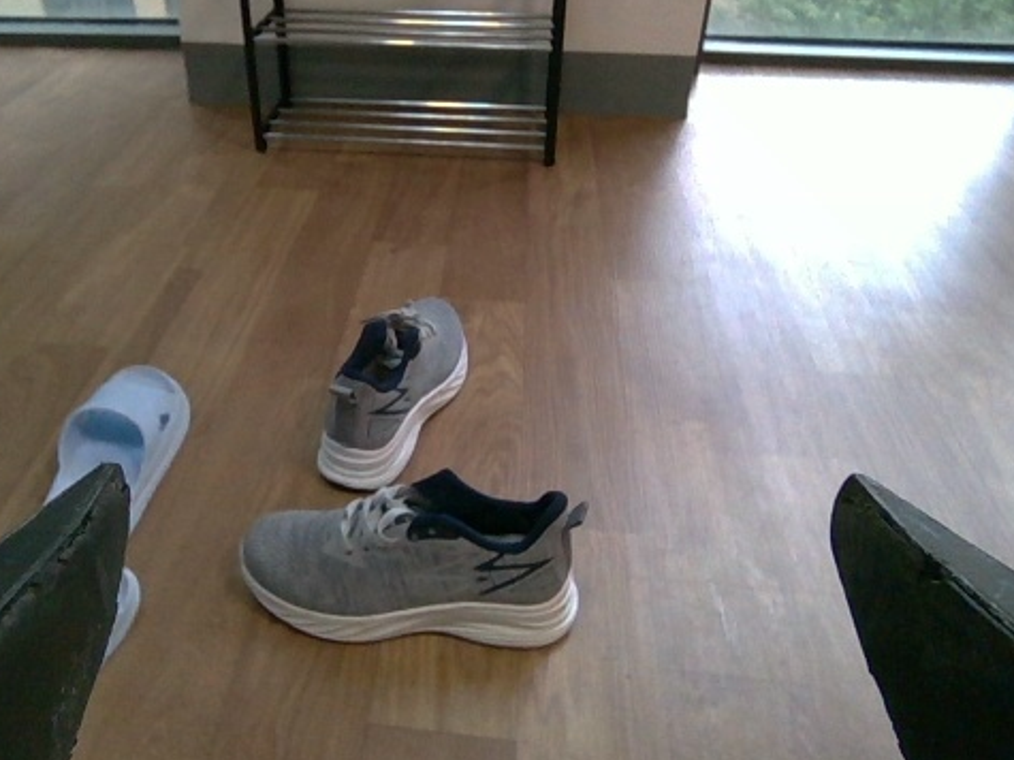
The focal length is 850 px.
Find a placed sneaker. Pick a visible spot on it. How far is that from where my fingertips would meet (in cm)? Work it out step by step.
Where the fingertips would meet: pixel (479, 495), depth: about 10.0 cm
Placed sneaker: pixel (434, 556), depth: about 62.2 cm
Ahead = object depth - fingertip depth = 62.2 - 10.0 = 52.2 cm
Right of the fingertips: about 0.8 cm
Down from the fingertips: about 16.2 cm
Distance = sqrt(ahead^2 + right^2 + down^2) = sqrt(52.2^2 + 0.8^2 + 16.2^2) = 54.7 cm
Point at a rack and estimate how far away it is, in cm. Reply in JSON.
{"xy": [489, 124], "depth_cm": 153.8}
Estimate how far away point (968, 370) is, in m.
0.915
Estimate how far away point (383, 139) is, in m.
1.475
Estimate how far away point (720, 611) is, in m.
0.664
